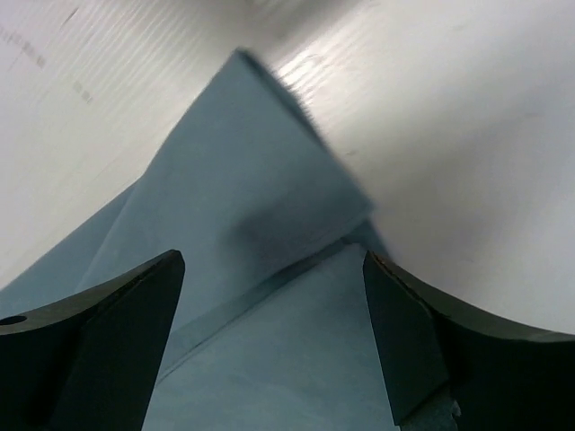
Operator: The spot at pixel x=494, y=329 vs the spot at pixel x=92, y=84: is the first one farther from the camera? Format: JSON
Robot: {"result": false}
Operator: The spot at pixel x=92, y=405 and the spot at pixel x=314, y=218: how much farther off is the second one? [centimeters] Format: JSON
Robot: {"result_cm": 11}
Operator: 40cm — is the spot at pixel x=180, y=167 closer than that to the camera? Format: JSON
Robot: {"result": true}
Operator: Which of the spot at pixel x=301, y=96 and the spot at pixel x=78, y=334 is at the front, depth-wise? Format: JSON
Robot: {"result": "spot at pixel x=78, y=334"}
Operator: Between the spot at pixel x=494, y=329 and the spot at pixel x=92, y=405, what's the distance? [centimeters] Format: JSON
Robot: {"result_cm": 9}
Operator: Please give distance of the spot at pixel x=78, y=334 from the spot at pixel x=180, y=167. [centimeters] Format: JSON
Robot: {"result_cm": 14}
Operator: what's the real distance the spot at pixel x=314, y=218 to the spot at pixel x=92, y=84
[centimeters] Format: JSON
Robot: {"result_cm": 15}
